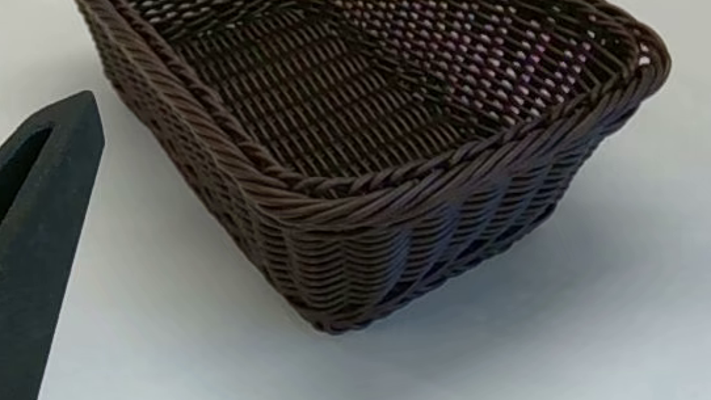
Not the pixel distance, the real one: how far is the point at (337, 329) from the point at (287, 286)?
Roughly 2.7 centimetres

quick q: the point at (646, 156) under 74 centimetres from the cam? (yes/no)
Yes

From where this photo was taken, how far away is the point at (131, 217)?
Roughly 39.4 centimetres

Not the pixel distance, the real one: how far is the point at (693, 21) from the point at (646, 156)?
Roughly 15.6 centimetres

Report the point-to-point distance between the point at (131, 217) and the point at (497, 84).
Roughly 18.9 centimetres

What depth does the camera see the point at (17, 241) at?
Roughly 9.1 centimetres

